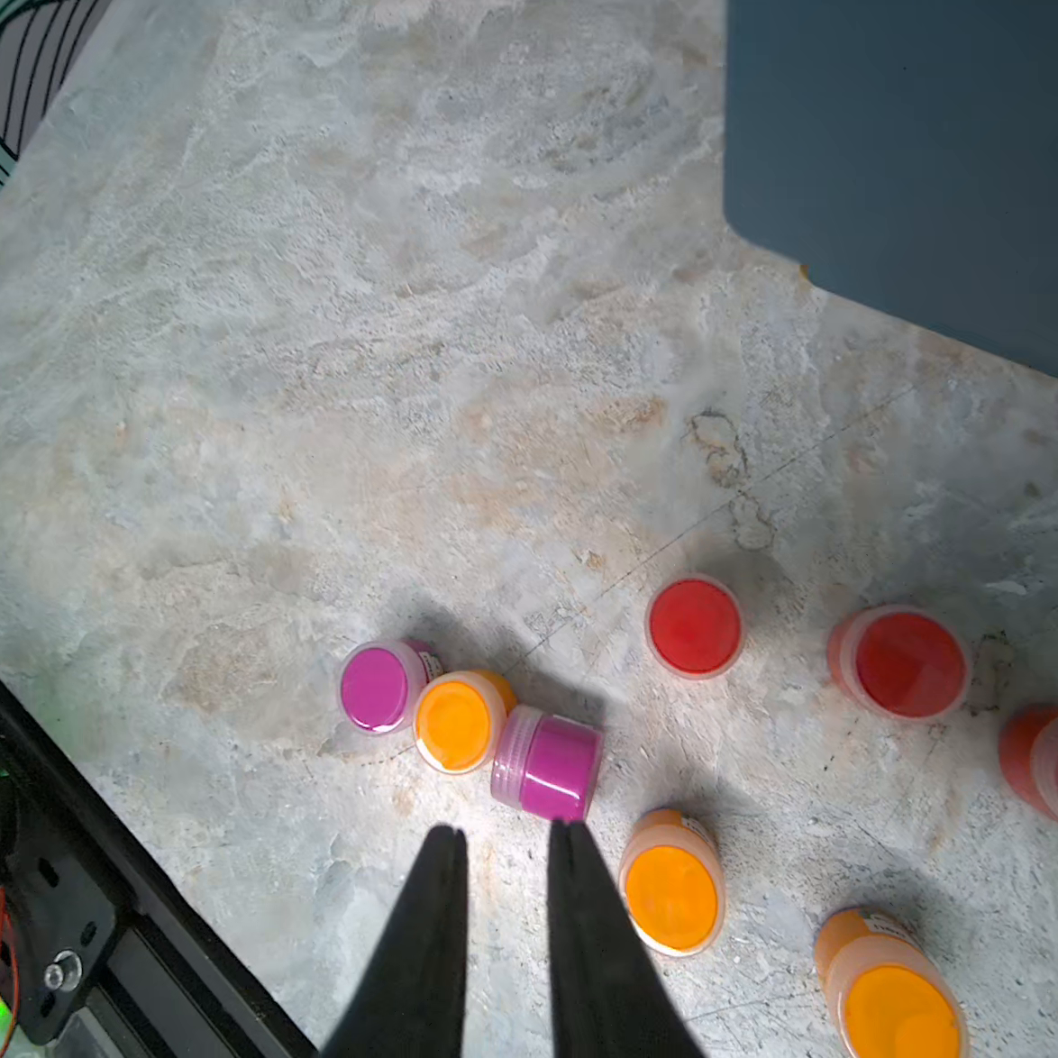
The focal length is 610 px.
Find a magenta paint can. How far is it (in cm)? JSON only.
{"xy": [387, 672], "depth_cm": 23.1}
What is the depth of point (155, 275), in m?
0.348
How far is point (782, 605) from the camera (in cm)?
22.6
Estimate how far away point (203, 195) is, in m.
0.348
